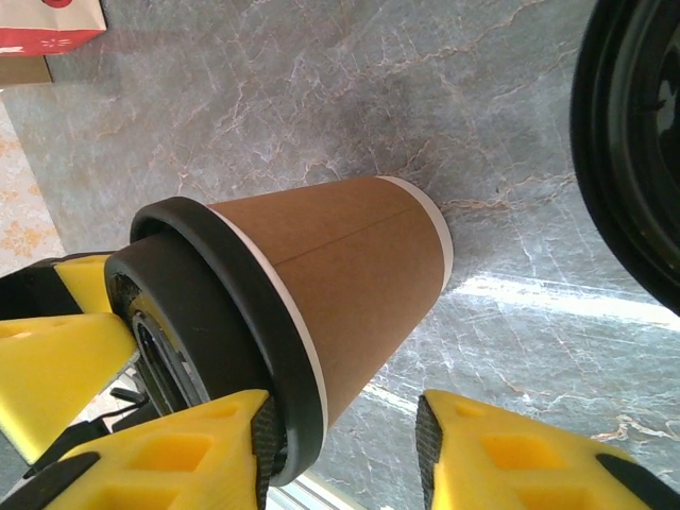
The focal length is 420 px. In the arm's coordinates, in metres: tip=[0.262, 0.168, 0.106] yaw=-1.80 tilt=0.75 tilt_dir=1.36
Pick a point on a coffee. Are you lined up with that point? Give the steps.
Coffee: at (351, 265)
Where the gripper would land if lowered vertically: (513, 266)
Gap right in the picture ≈ -0.022 m
Gap up in the picture ≈ 0.019 m
Picture right, in the arm's axes = (cos(yaw), sin(yaw)) = (cos(-1.80), sin(-1.80)) = (-0.227, -0.974)
Picture up, in the arm's axes = (-sin(yaw), cos(yaw)) = (0.974, -0.227)
Move = gap right × picture right + gap up × picture up = -0.022 × (-0.227, -0.974) + 0.019 × (0.974, -0.227) = (0.024, 0.017) m
Target = tip + move = (0.262, 0.168) + (0.024, 0.017) = (0.286, 0.185) m
Distance to move = √(0.024² + 0.017²) = 0.029 m
Lined up (within 0.02 m)? 0.029 ≥ 0.02, so no
